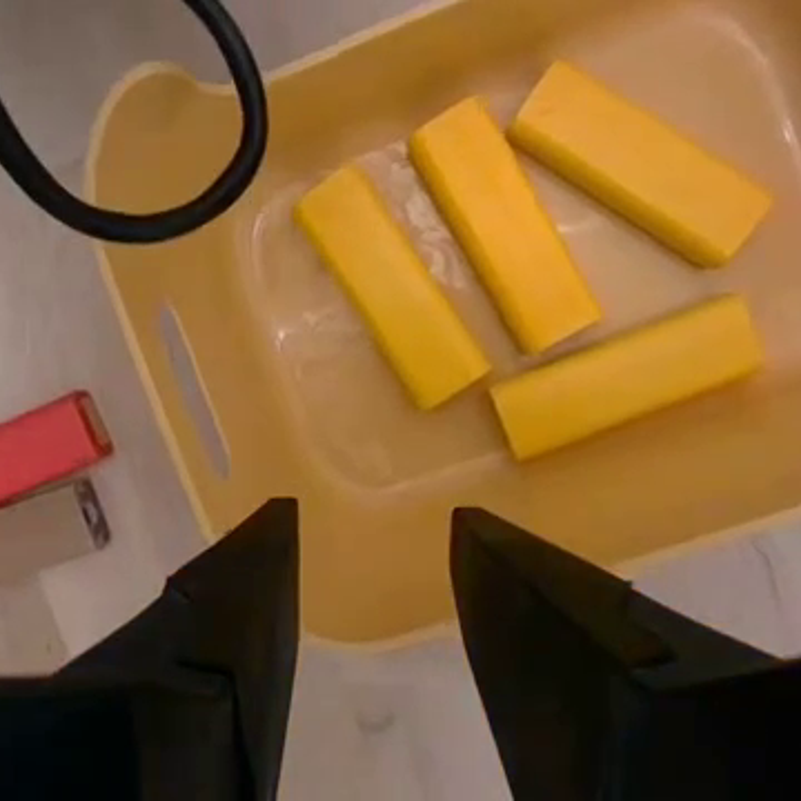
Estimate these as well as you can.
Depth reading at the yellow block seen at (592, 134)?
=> 8.1 inches
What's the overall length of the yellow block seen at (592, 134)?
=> 2.9 inches
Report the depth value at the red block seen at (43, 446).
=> 9.5 inches
